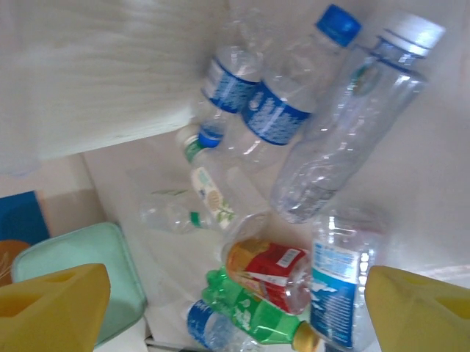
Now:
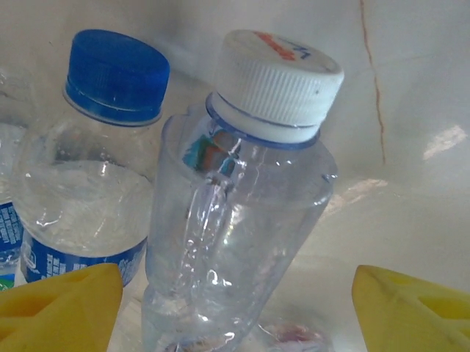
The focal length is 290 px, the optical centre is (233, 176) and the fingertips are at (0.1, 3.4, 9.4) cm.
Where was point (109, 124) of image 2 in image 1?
[328, 40]
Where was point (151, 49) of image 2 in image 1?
[356, 18]
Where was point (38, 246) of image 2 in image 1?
[267, 92]
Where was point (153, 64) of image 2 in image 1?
[357, 21]
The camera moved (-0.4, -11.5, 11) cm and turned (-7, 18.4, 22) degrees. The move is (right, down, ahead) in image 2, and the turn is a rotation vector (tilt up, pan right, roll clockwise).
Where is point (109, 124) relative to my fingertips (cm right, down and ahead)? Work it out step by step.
In image 1: (328, 40)
Lens distortion: small
Corrected for the turn = (328, 40) rotated by (7, -18.4, -22) degrees = (170, -11)
Shift in y = -11 − 124 = -135 px
Pixels from centre = -11 − 176 = -187 px
Depth = (focal length × move down − pixels from centre × move ahead) / shift = (290 × (-11.5) − (-187) × 11) / (-135) = (-3335 − (-2057)) / (-135) = -1278 / (-135) = 9.5 cm
Right of the camera = (x − centre x) × depth / focal length = (109 − 233) × 9.5 / 290 = -4.1 cm
Down from the camera = (y − centre y) × depth / focal length = (124 − 176) × 9.5 / 290 = -1.7 cm
From the fingertips = (right, down, depth) − fingertips = (-4.1, -1.7, 9.5) − (0.1, 3.4, 9.4) = (-4.2, -5.1, 0.1) cm
Would the fingertips close on that exact spot? no
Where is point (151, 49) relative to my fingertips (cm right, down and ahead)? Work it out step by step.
In image 1: (356, 18)
Lens distortion: too large to triangulate
Depth ≈ 9.5 cm
Right of the camera = (x − centre x) × depth / focal length = (151 − 233) × 9.5 / 290 = -2.7 cm
Down from the camera = (y − centre y) × depth / focal length = (49 − 176) × 9.5 / 290 = -4.2 cm
From the fingertips = (right, down, depth) − fingertips = (-2.7, -4.2, 9.5) − (0.1, 3.4, 9.4) = (-2.8, -7.6, 0.1) cm
Would the fingertips close on that exact spot? no
